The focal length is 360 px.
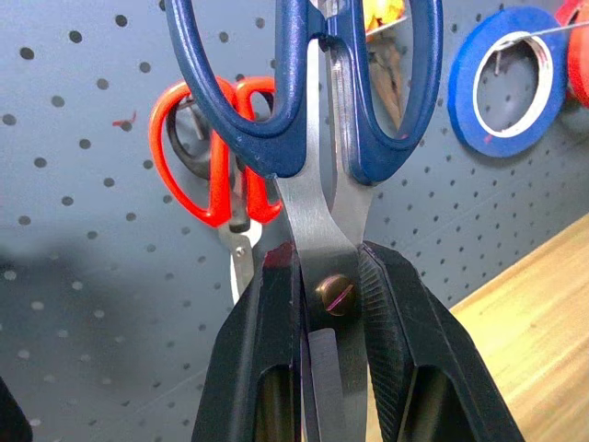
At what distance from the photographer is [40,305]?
0.711 feet

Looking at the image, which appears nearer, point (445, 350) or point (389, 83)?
point (445, 350)

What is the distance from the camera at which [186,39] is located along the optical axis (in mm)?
71

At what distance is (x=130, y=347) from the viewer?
0.249 metres

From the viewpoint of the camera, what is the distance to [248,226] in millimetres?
216

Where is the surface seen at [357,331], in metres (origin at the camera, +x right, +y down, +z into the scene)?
(0.017, 0.029, 0.097)

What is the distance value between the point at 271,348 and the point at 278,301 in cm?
1.2

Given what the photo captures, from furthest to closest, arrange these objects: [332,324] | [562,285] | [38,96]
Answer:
[562,285] > [38,96] > [332,324]

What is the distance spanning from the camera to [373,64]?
232mm

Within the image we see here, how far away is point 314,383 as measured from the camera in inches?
3.66

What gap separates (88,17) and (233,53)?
0.076 metres

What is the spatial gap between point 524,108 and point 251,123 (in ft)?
1.068

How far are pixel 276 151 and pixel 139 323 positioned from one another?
208mm

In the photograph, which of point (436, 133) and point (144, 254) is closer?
point (144, 254)

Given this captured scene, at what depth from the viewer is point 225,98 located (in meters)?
0.076

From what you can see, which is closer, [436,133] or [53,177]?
[53,177]

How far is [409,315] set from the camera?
7.0 cm

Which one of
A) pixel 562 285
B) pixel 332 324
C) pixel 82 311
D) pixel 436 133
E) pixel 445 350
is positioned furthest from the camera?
pixel 562 285

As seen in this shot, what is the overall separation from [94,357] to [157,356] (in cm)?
4.1

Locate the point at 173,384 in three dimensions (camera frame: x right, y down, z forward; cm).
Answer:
(-9.1, 12.1, 27.3)

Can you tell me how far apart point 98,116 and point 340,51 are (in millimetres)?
157

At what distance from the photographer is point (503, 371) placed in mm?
302

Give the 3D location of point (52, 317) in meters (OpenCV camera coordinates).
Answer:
(-0.149, 0.057, 0.222)
